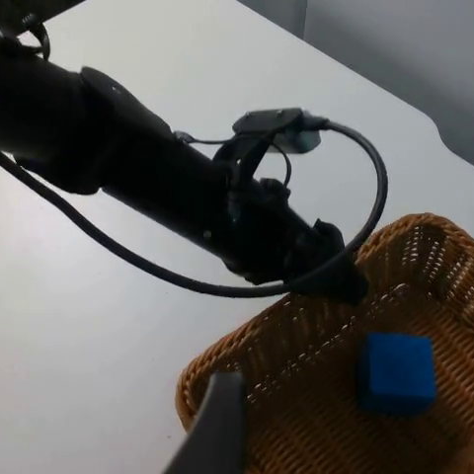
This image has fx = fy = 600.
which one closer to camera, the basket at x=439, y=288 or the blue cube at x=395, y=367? The blue cube
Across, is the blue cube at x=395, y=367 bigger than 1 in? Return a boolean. True
